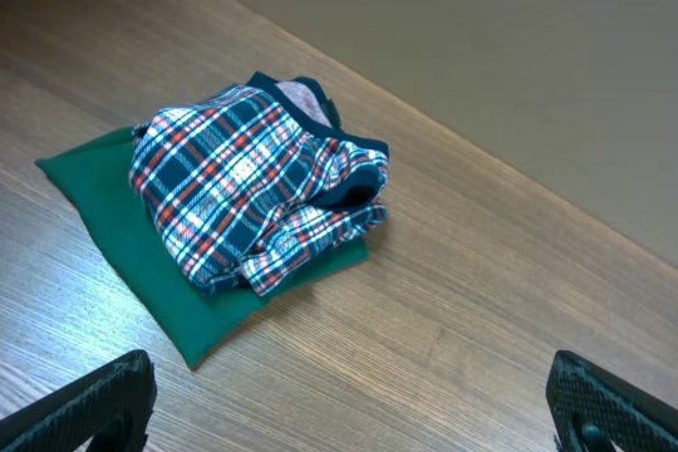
With fingers that open to 300 millimeters, is the plaid cloth at (258,183) narrow enough for the gripper to close around it? (Y/N) -> Y.
Where is the plaid cloth at (258,183) relative to the green garment at (87,171) in the image, left or right? -> Right.
